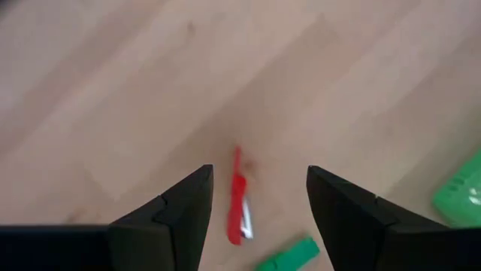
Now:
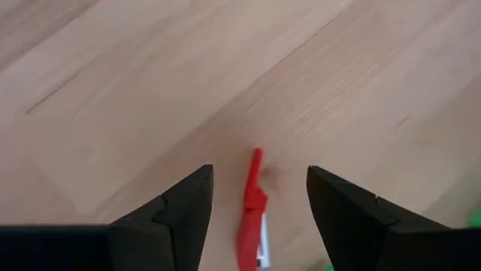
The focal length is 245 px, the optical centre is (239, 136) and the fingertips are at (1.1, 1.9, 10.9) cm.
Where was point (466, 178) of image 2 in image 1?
[427, 160]
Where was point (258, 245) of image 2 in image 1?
[241, 219]
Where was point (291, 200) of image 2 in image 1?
[269, 185]
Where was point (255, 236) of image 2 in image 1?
[239, 213]
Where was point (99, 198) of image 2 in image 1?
[126, 187]
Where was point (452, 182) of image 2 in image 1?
[414, 164]
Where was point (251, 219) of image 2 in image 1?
[234, 199]
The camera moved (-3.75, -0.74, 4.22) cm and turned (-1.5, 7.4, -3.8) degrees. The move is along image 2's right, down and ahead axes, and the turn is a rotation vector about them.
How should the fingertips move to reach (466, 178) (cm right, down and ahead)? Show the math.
Same point in image 1: (427, 160)
Lens distortion: small
Without the rotation = (427, 160) rotated by (1.5, -7.4, 3.8) degrees = (379, 162)
Shift in x = 379 − 466 = -87 px
Pixels from centre = 379 − 239 = 140 px
Depth = (focal length × move right − pixels from centre × move ahead) ÷ shift = (245 × (-3.75) − 140 × 4.22) ÷ (-87) = (-918.75 − 590.8) ÷ (-87) = -1509.55 ÷ (-87) = 17.4 cm
Right of the camera ≈ 16.3 cm
Down from the camera ≈ 3.1 cm
From the fingertips = (right, down, depth) − fingertips = (16.3, 3.1, 17.4) − (1.1, 1.9, 10.9) = (15.2, 1.2, 6.5) cm
Would the fingertips close on that exact spot? no
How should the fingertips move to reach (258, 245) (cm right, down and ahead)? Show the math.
Same point in image 1: (241, 219)
Lens distortion: small
Without the rotation = (241, 219) rotated by (1.5, -7.4, 3.8) degrees = (204, 211)
Shift in x = 204 − 258 = -54 px
Pixels from centre = 204 − 239 = -35 px
Depth = (focal length × move right − pixels from centre × move ahead) ÷ shift = (245 × (-3.75) − (-35) × 4.22) ÷ (-54) = (-918.75 − (-147.7)) ÷ (-54) = -771.05 ÷ (-54) = 14.3 cm
Right of the camera = (x − centre x) × depth ÷ focal length = (258 − 239) × 14.3 ÷ 245 = 1.1 cm
Down from the camera = (y − centre y) × depth ÷ focal length = (245 − 136) × 14.3 ÷ 245 = 6.4 cm
From the fingertips = (right, down, depth) − fingertips = (1.1, 6.4, 14.3) − (1.1, 1.9, 10.9) = (0.0, 4.5, 3.4) cm
Would the fingertips close on that exact spot? no
